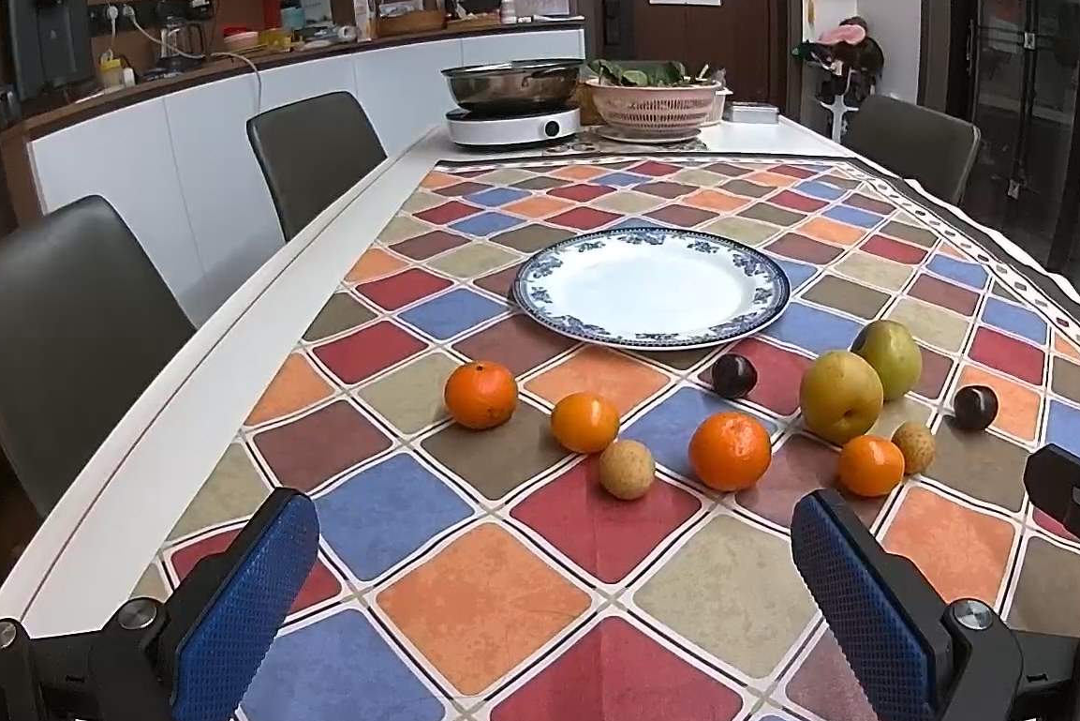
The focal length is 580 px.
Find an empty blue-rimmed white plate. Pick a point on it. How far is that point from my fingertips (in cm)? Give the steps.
Where the fingertips would meet: at (553, 481), depth: about 13.1 cm
Empty blue-rimmed white plate: at (759, 267), depth: about 46.4 cm
Forward = object depth - fingertip depth = 46.4 - 13.1 = 33.3 cm
Right of the fingertips: about 17.3 cm
Down from the fingertips: about -8.8 cm
Distance = sqrt(forward^2 + right^2 + down^2) = sqrt(33.3^2 + 17.3^2 + (-8.8)^2) = 38.5 cm
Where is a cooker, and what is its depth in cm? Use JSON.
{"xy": [510, 105], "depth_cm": 94.6}
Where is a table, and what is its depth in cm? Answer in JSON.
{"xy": [337, 217], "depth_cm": 69.5}
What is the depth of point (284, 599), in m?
0.088
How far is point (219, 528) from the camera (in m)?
0.250
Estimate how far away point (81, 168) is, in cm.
71.5
